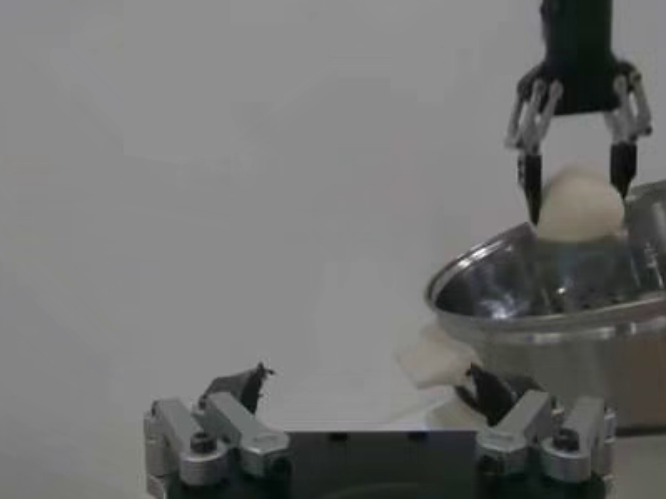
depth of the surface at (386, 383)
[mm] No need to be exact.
726
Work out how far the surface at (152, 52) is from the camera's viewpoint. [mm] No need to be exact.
640
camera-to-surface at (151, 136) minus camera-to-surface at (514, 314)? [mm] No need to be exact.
168
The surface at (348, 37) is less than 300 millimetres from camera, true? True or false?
false
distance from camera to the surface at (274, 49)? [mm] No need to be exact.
654
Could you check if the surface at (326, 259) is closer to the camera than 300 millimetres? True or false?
false
